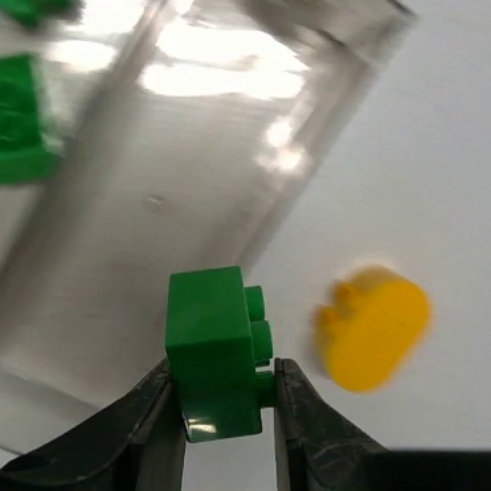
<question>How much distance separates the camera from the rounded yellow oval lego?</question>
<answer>25.4 centimeters.</answer>
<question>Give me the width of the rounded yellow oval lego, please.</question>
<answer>6.0 centimeters.</answer>
